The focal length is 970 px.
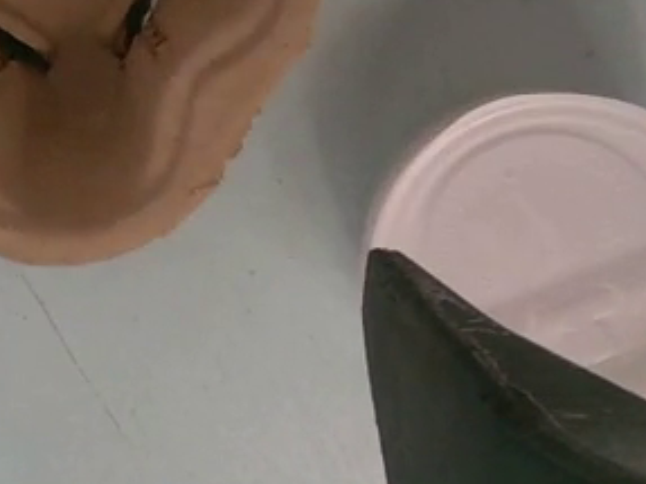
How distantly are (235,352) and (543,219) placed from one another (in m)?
0.10

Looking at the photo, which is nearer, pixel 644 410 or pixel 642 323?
pixel 644 410

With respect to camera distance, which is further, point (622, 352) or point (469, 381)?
point (622, 352)

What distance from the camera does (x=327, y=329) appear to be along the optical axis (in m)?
0.29

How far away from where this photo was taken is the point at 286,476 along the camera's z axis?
0.30 metres

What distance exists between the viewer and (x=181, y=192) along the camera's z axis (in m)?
0.19

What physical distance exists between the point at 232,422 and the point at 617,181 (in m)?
0.13

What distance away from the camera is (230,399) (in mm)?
293

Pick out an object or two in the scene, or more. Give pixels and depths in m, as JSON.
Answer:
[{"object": "loose white plastic lid", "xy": [570, 244], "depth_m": 0.252}, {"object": "moulded brown pulp cup carrier", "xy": [48, 39], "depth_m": 0.213}]

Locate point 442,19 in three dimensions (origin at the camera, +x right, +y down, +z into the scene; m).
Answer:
(0.032, -0.061, 0.266)

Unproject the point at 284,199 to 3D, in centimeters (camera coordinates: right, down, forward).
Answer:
(-1.2, -1.2, 27.7)

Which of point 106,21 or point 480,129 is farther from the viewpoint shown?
point 480,129

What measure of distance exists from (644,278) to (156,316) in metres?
0.13

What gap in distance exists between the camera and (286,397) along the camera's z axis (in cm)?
29.5

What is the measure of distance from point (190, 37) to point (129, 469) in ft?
0.52

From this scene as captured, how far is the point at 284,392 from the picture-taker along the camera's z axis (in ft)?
0.96

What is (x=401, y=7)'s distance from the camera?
0.26 meters

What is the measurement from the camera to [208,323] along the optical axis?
286 mm
